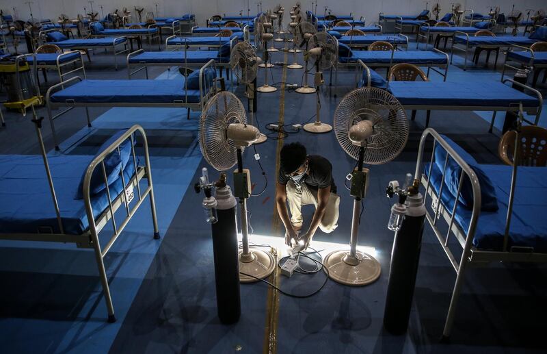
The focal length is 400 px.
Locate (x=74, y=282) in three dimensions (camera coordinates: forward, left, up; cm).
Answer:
(282, 142, -75)

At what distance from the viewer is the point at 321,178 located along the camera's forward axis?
2770mm

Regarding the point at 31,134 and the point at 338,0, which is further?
the point at 338,0

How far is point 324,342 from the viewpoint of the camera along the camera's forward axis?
2.32 m

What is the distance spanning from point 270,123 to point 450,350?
425 cm

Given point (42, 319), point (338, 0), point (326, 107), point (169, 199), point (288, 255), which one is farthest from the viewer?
point (338, 0)

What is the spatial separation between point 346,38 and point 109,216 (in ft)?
27.9

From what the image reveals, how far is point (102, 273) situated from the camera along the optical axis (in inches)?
91.6

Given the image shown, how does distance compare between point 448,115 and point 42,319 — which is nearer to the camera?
point 42,319

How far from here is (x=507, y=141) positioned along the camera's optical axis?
11.9 feet

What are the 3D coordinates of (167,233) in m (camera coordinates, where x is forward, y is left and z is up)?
(3.39, 0.91, -0.48)

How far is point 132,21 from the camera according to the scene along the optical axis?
16.4 m

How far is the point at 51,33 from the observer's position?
33.2 feet

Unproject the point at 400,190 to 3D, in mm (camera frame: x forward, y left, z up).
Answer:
(2088, -669, -72)

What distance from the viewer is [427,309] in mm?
2551

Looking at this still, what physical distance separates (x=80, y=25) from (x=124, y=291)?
13.8 meters

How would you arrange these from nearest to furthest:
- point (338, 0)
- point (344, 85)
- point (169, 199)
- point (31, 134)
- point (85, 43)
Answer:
point (169, 199), point (31, 134), point (344, 85), point (85, 43), point (338, 0)

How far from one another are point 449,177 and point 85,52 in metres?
10.5

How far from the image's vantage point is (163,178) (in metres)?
4.37

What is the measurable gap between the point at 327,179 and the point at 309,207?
1.01m

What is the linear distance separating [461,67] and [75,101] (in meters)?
8.75

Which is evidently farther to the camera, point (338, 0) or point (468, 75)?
point (338, 0)

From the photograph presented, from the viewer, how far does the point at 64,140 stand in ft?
17.7
